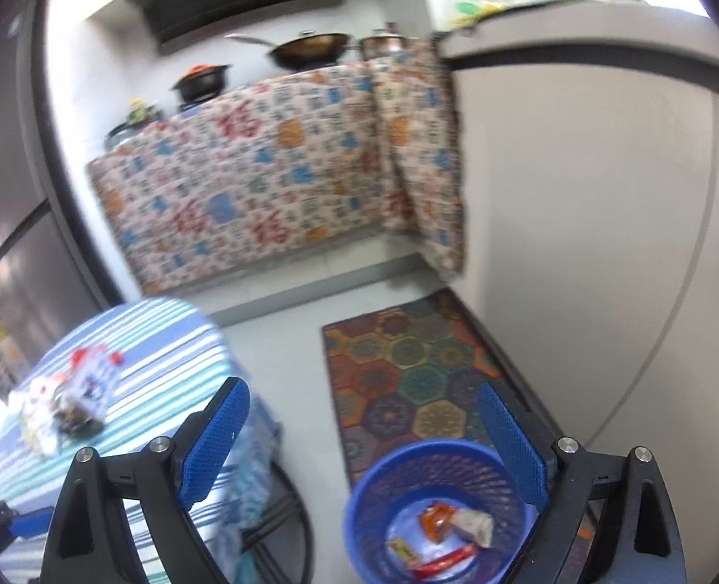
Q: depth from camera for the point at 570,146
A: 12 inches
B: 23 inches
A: A
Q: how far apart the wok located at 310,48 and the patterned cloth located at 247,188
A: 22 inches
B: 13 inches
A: A
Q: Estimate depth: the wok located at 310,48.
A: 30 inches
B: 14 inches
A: A
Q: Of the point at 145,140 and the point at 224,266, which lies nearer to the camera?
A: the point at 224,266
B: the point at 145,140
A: B
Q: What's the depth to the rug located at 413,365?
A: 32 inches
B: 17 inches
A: A
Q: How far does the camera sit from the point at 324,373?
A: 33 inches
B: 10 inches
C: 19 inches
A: A
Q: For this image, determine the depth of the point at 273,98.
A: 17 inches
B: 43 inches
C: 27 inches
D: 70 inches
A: C
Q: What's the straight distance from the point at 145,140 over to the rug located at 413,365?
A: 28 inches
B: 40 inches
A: B
